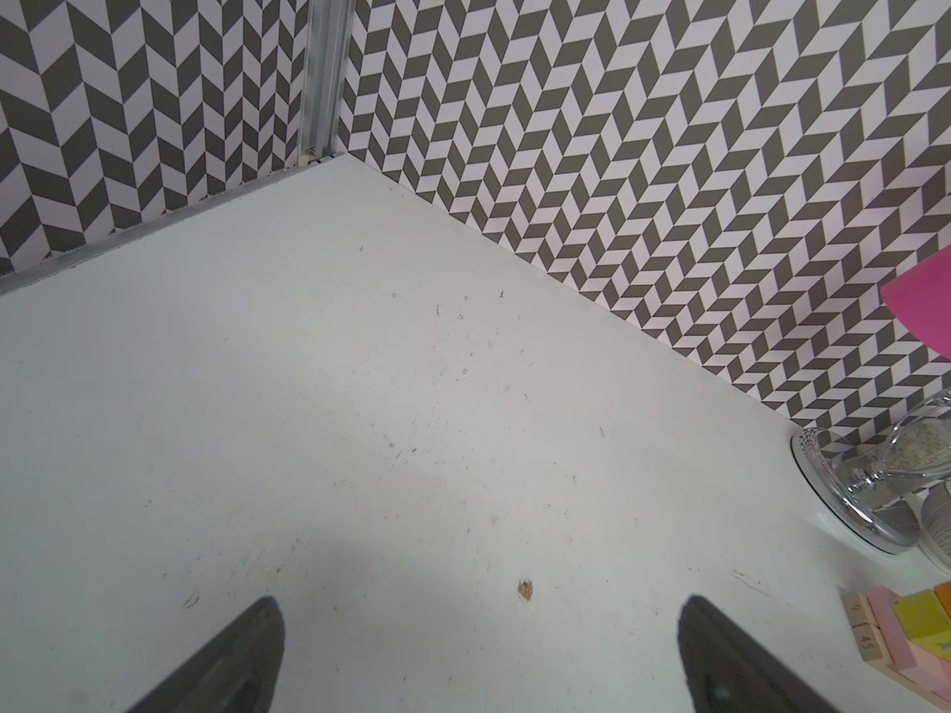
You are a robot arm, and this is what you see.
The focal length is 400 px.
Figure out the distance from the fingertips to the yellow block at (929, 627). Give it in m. The separation between the fingertips and the yellow block at (929, 627) measures 0.411 m.
